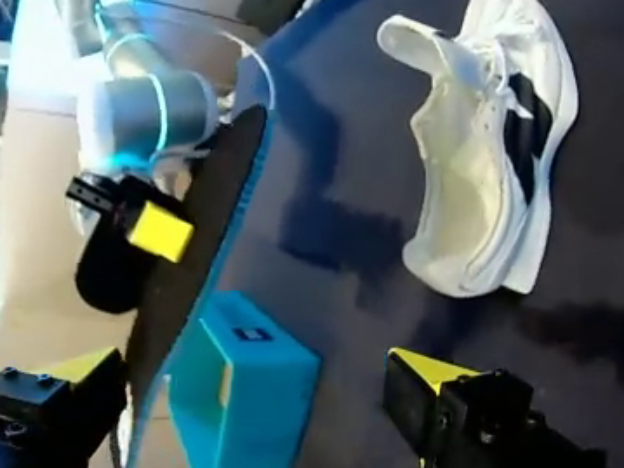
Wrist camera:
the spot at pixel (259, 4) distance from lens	1.4 m
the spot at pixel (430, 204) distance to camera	0.3 m
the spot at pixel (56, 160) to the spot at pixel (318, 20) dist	2.0 m
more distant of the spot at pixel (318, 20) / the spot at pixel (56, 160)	the spot at pixel (56, 160)
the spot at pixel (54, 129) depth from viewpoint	1.8 m
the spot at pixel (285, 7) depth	1.4 m
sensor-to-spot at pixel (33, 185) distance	1.8 m
